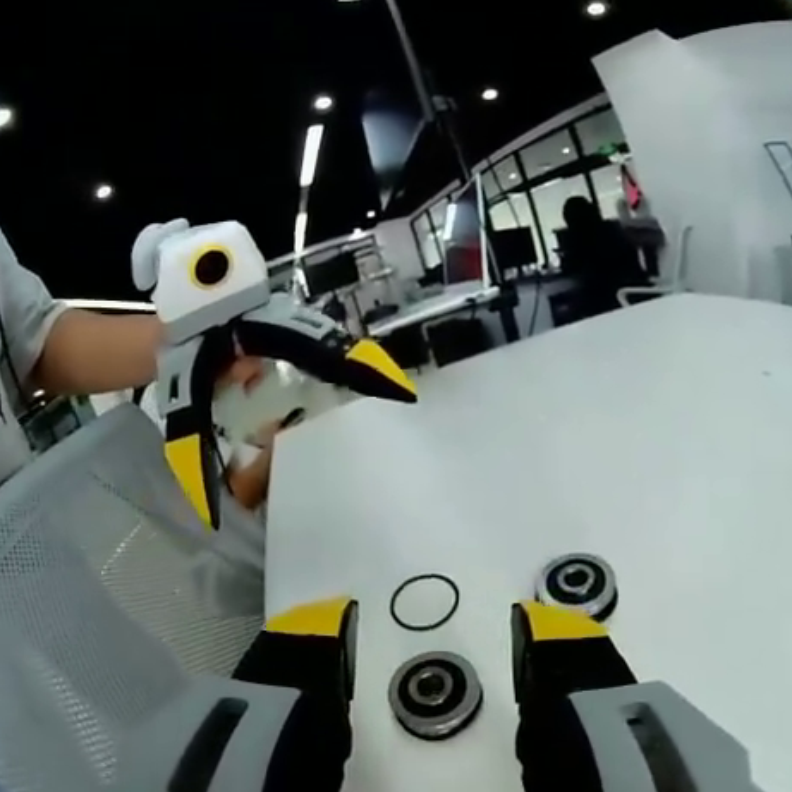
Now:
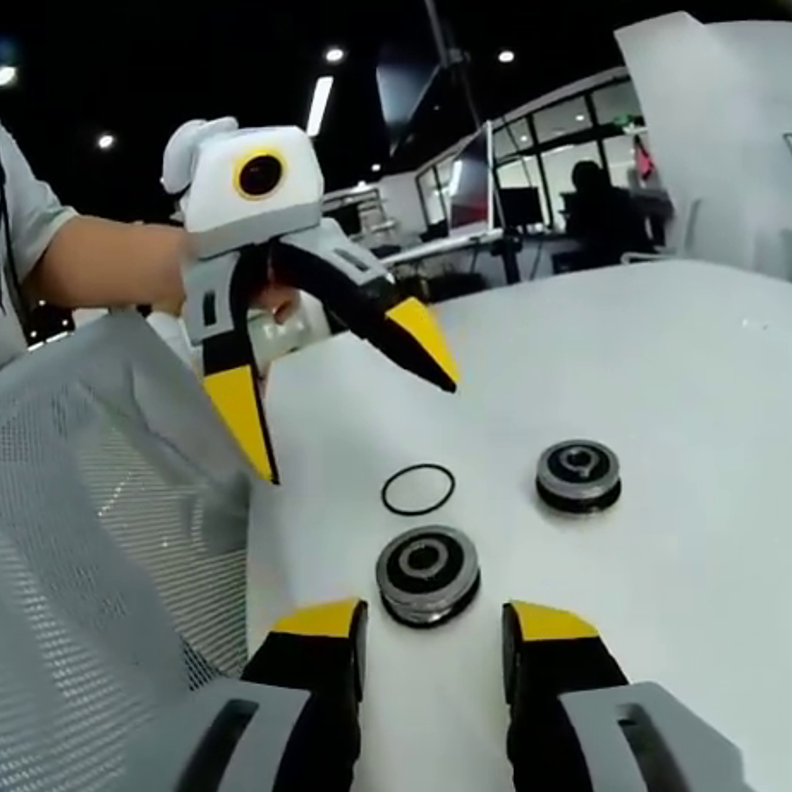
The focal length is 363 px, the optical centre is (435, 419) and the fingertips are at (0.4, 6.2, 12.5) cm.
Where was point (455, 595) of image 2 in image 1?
[462, 715]
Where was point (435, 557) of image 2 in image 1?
[441, 685]
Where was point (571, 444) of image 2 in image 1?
[571, 559]
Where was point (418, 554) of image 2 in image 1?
[425, 682]
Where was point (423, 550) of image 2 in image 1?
[430, 678]
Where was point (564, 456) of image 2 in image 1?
[563, 575]
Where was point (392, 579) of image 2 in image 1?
[403, 702]
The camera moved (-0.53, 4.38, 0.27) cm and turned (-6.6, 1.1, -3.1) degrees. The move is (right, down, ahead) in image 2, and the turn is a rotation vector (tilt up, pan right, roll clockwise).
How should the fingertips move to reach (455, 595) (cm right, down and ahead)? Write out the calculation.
In image 1: (462, 715)
Lens distortion: too large to triangulate
Estimated depth ≈ 12.4 cm
Right of the camera ≈ 0.7 cm
Down from the camera ≈ 6.6 cm
From the fingertips = (right, down, depth) − fingertips = (0.7, 6.6, 12.4) − (0.4, 6.2, 12.5) = (0.3, 0.4, -0.1) cm
Between the fingers? yes
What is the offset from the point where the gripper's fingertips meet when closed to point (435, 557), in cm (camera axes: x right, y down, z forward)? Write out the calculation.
In image 1: (441, 685)
Lens distortion: too large to triangulate
Estimated depth ≈ 13.7 cm
Right of the camera ≈ 0.0 cm
Down from the camera ≈ 5.5 cm
From the fingertips = (right, down, depth) − fingertips = (0.0, 5.5, 13.7) − (0.4, 6.2, 12.5) = (-0.4, -0.7, 1.2) cm
Between the fingers? maybe
